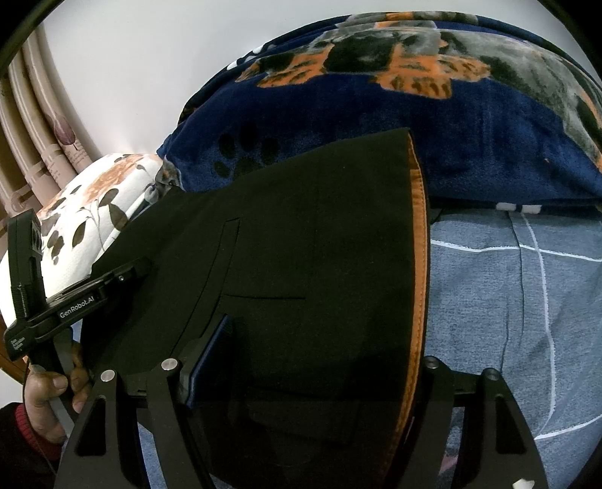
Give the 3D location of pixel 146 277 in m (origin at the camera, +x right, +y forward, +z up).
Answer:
(-0.144, 0.179, -0.030)

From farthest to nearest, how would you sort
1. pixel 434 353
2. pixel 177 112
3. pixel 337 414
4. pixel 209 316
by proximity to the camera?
pixel 177 112 → pixel 209 316 → pixel 434 353 → pixel 337 414

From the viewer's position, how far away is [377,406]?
0.059m

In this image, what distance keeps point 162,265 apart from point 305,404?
170mm

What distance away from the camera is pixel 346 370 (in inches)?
2.84

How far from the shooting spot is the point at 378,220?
0.289 ft

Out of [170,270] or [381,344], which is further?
[170,270]

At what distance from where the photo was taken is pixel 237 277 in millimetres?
128

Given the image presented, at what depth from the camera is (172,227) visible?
200 millimetres

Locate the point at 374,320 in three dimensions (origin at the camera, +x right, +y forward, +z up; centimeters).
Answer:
(2.6, 7.5, -2.7)

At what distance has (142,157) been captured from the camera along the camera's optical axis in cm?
40.7

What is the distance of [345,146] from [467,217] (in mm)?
100

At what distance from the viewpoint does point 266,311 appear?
0.346 feet

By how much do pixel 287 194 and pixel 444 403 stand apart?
12.4cm

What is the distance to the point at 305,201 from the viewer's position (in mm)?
118

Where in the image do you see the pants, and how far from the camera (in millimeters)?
(301, 245), 110 millimeters

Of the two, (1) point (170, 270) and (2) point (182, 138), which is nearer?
(1) point (170, 270)

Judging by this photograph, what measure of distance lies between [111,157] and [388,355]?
763mm
